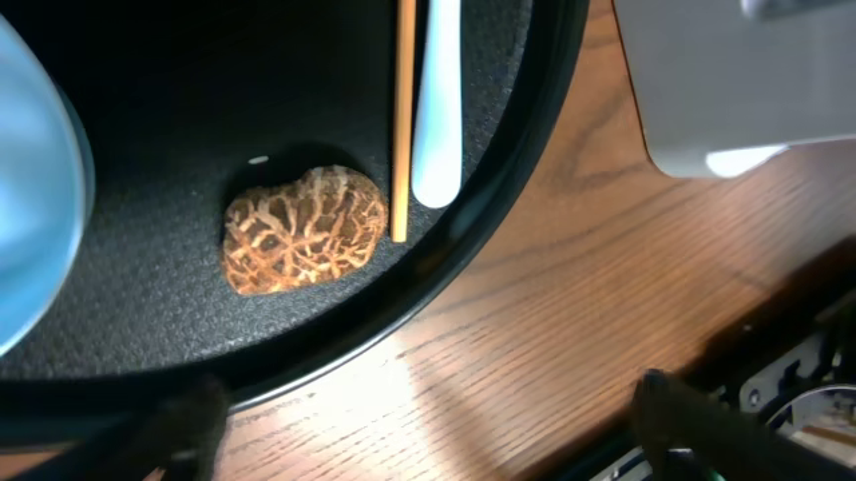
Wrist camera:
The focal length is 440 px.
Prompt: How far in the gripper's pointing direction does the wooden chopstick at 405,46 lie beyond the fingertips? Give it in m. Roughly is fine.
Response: 0.11

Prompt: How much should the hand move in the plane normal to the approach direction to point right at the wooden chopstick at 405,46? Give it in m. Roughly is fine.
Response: 0.01 left, 0.07 up

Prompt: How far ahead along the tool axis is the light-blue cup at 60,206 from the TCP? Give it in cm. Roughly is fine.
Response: 4

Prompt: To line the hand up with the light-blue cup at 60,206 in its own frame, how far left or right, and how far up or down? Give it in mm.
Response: 105 left, 27 up

